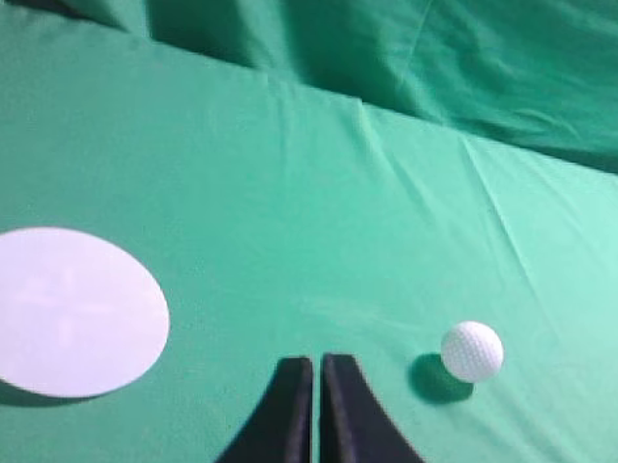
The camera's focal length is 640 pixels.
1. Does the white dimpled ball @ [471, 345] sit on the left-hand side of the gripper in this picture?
Nope
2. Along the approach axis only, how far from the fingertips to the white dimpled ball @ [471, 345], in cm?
26.0 cm
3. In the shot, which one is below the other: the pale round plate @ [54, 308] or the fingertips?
The fingertips
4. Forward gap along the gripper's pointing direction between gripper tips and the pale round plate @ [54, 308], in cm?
22.0 cm
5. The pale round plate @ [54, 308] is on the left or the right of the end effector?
Left
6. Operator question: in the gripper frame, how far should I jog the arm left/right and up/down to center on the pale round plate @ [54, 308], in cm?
Left: 14.5 cm, down: 9.5 cm
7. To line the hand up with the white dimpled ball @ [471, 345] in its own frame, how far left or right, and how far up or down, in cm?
Right: 10.0 cm, down: 14.2 cm
